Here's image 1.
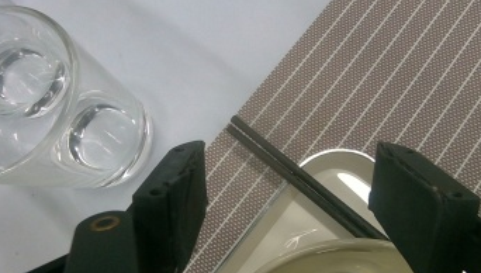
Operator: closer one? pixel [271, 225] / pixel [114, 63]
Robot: pixel [271, 225]
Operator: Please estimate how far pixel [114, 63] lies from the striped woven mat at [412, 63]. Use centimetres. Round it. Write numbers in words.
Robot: twenty centimetres
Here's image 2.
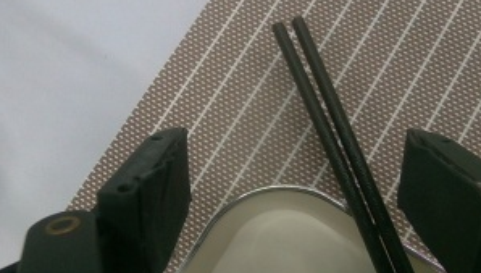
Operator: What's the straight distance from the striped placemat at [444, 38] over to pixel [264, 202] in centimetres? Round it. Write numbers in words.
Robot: ten centimetres
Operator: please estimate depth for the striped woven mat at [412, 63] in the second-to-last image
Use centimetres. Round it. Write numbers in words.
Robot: nineteen centimetres
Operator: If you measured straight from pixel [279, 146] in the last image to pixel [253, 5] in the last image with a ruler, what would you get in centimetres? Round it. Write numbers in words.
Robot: six centimetres
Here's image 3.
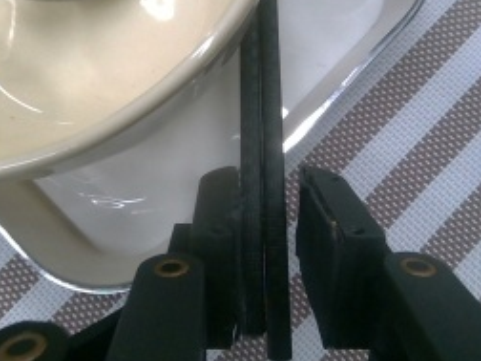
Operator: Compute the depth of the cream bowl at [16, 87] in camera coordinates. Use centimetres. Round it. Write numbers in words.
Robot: twelve centimetres
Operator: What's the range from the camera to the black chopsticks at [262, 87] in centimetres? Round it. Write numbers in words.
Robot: ten centimetres
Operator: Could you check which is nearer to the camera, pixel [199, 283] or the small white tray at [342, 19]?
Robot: pixel [199, 283]
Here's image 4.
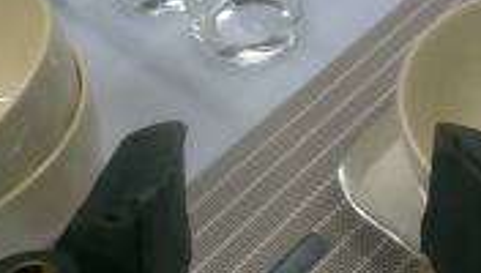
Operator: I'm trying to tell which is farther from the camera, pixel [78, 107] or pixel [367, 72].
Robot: pixel [367, 72]
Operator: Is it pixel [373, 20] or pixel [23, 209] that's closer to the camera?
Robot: pixel [23, 209]
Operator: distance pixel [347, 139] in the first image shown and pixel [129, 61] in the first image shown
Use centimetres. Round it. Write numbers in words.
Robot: sixteen centimetres
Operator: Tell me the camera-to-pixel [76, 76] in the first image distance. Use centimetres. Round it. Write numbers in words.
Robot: twelve centimetres
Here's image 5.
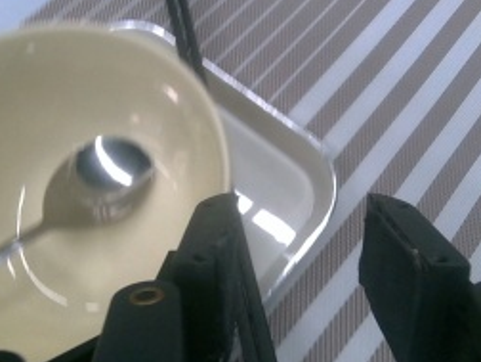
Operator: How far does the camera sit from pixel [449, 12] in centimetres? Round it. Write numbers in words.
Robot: twenty-four centimetres
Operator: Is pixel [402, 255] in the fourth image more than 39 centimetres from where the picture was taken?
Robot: no
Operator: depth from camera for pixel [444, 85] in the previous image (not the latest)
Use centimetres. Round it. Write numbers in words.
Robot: twenty-four centimetres
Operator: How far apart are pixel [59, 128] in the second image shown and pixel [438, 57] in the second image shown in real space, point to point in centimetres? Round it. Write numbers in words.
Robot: sixteen centimetres
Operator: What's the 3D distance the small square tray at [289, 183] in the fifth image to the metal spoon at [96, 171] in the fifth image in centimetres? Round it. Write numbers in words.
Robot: nine centimetres
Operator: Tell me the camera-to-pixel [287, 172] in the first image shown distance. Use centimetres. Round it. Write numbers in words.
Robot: seventeen centimetres
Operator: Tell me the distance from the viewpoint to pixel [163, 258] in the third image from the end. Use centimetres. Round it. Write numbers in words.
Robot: seven centimetres
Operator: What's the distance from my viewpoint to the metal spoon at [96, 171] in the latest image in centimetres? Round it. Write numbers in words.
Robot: eighteen centimetres
